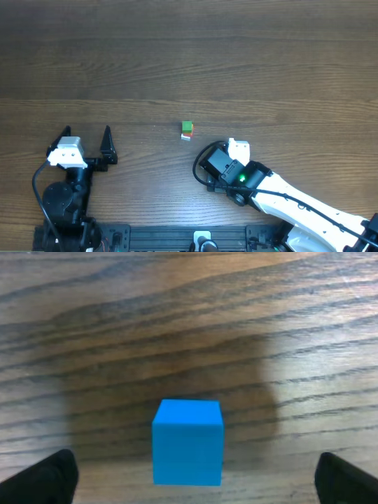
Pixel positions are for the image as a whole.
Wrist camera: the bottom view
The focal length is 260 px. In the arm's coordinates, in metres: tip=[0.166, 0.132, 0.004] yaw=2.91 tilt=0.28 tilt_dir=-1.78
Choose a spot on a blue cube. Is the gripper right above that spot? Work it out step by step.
Blue cube: at (186, 442)
Spot straight below the gripper: (195, 465)
Error right in the picture ≈ -0.004 m
Error up in the picture ≈ 0.011 m
Picture right, in the arm's axes = (cos(yaw), sin(yaw)) = (cos(2.91), sin(2.91)) = (-0.973, 0.230)
Picture up, in the arm's axes = (-sin(yaw), cos(yaw)) = (-0.230, -0.973)
Move = error right · picture right + error up · picture up = -0.004 · (-0.973, 0.230) + 0.011 · (-0.230, -0.973) = (0.001, -0.012) m
Goal = tip + move = (0.166, 0.132) + (0.001, -0.012) = (0.167, 0.120) m
Length of the move = √(0.001² + (-0.012)²) = 0.012 m
Lined up (within 0.02 m)? 0.012 < 0.02, so yes
